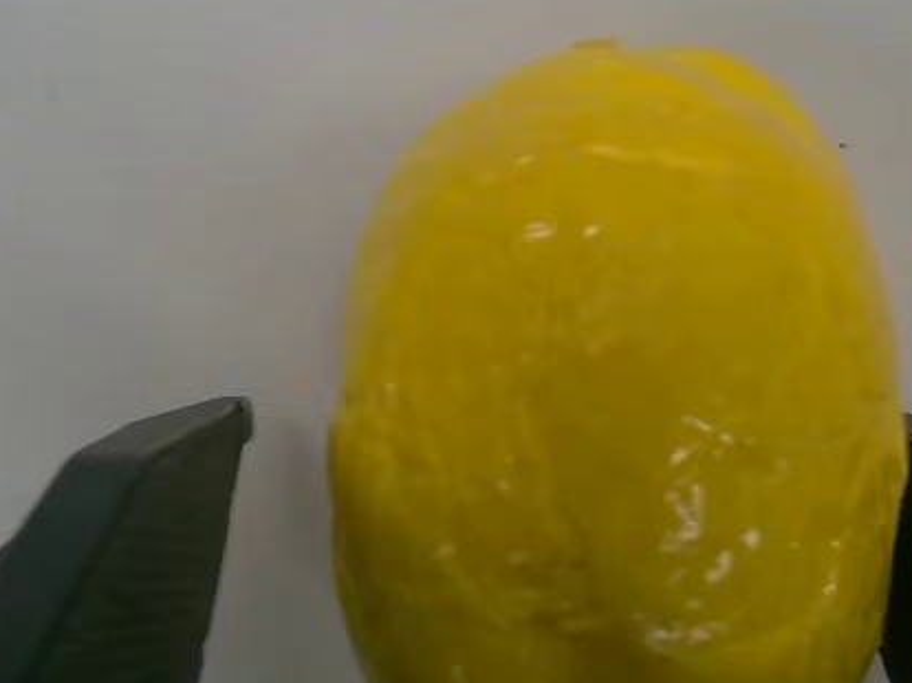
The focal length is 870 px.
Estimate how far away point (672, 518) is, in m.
0.063
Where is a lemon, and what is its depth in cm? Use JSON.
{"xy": [617, 446], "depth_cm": 6.4}
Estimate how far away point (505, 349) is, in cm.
6.7
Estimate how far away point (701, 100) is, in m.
0.074
